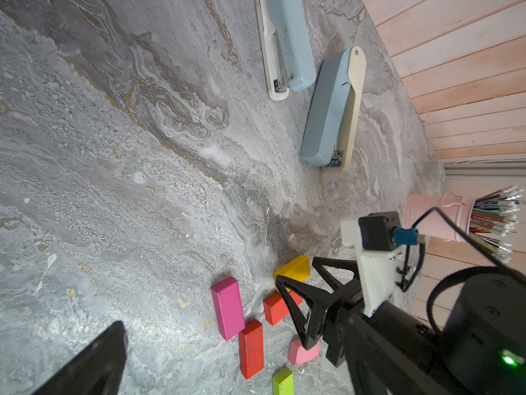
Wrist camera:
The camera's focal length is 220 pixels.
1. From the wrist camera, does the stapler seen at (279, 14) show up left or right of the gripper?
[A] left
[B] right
B
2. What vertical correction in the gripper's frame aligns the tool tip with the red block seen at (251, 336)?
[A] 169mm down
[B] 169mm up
A
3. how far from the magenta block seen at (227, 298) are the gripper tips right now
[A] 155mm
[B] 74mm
A
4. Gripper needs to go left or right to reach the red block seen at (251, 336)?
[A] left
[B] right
B
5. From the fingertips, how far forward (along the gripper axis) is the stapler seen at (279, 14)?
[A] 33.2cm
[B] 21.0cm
B
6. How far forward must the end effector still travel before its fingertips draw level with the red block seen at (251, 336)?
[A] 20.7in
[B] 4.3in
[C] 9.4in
B
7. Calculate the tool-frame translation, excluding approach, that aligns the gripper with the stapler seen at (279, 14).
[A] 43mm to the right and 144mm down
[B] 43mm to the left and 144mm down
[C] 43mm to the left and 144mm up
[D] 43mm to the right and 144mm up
D
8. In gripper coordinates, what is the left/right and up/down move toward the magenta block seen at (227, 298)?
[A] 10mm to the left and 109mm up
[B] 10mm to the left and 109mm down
B
